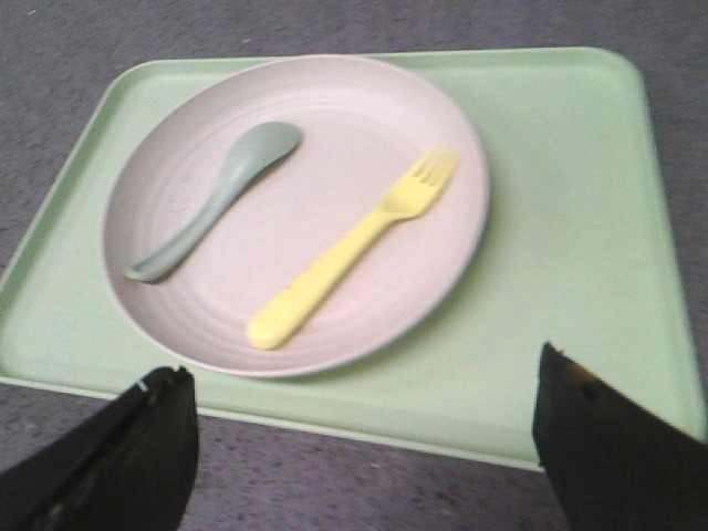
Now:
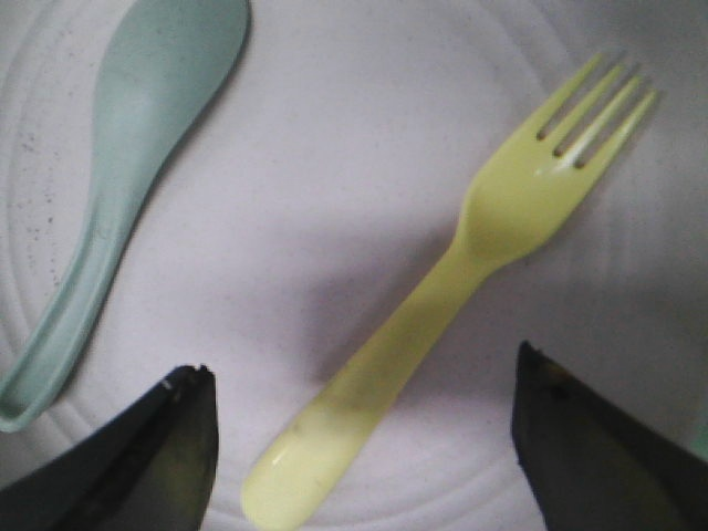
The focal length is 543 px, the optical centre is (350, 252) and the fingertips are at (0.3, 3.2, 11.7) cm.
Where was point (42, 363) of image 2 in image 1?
[159, 259]
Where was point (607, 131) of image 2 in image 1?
[440, 171]
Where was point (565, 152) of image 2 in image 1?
[425, 181]
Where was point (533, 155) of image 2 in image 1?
[411, 181]
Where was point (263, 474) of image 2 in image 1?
[264, 312]
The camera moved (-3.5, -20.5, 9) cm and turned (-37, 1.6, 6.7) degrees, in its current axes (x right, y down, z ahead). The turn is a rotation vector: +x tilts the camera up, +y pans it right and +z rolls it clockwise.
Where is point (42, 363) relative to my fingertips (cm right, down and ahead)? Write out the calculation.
Same point in image 1: (159, 259)
Lens distortion: small
Corrected for the turn = (159, 259) rotated by (37, -1.6, -6.7) degrees = (75, -115)
Parallax in y = -115 − 363 = -478 px
Pixels from centre = -115 − 252 = -367 px
Depth = (focal length × move down − pixels from centre × move ahead) / parallax = (543 × (-20.5) − (-367) × 9) / (-478) = (-11131.5 − (-3303)) / (-478) = -7828.5 / (-478) = 16.4 cm
Right of the camera ≈ -9.2 cm
Down from the camera ≈ 3.3 cm
Offset = (right, down, depth) − fingertips = (-9.2, 3.3, 16.4) − (0.3, 3.2, 11.7) = (-9.5, 0.1, 4.7) cm
Between the fingers? no
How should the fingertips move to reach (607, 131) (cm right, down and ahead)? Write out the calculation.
Same point in image 1: (440, 171)
Lens distortion: small
Corrected for the turn = (440, 171) rotated by (37, -1.6, -6.7) degrees = (417, -314)
Parallax in y = -314 − 131 = -445 px
Pixels from centre = -314 − 252 = -566 px
Depth = (focal length × move down − pixels from centre × move ahead) / parallax = (543 × (-20.5) − (-566) × 9) / (-445) = (-11131.5 − (-5094)) / (-445) = -6037.5 / (-445) = 13.6 cm
Right of the camera = (x − centre x) × depth / focal length = (607 − 350) × 13.6 / 543 = 6.4 cm
Down from the camera = (y − centre y) × depth / focal length = (131 − 252) × 13.6 / 543 = -3.0 cm
Offset = (right, down, depth) − fingertips = (6.4, -3.0, 13.6) − (0.3, 3.2, 11.7) = (6.1, -6.2, 1.9) cm
Between the fingers? no
